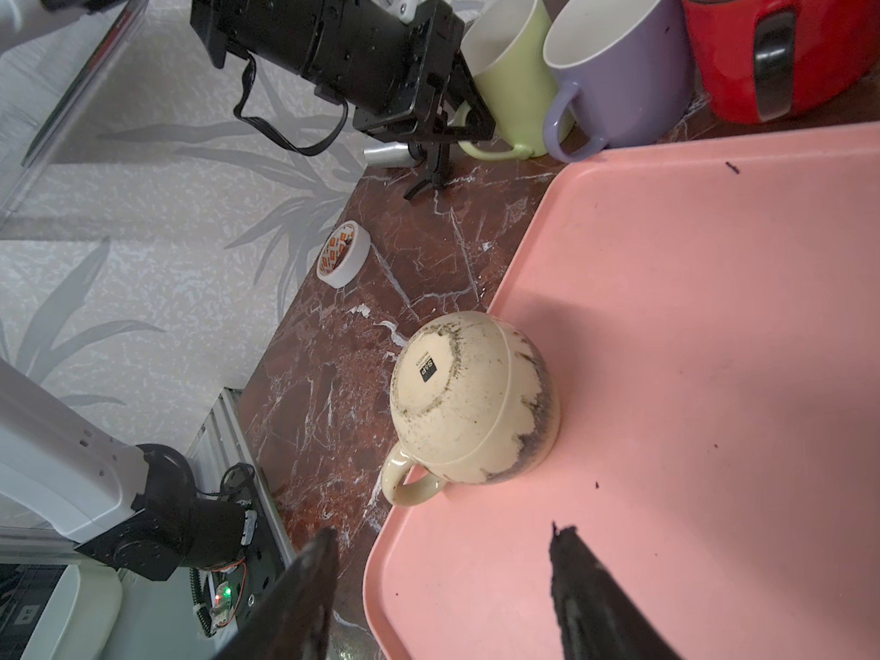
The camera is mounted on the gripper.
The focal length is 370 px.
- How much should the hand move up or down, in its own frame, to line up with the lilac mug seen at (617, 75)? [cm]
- Move 11.9 cm up.
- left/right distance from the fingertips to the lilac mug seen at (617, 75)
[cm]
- Looks like 12.0 cm to the right.
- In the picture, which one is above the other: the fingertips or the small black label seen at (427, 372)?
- The small black label seen at (427, 372) appears above the fingertips in the picture.
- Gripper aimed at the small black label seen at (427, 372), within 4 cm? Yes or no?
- yes
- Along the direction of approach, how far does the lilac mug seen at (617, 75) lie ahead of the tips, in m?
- 0.225 m or so.
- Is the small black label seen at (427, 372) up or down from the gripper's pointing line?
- Go down.
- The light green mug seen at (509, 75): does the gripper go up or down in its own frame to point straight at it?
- It's up in the gripper's frame.
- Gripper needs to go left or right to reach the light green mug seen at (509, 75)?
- Confirmed: right.
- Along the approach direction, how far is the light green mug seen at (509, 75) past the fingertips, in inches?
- 11.1 in more.
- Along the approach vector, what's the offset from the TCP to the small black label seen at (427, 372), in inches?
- Still 4.7 in.
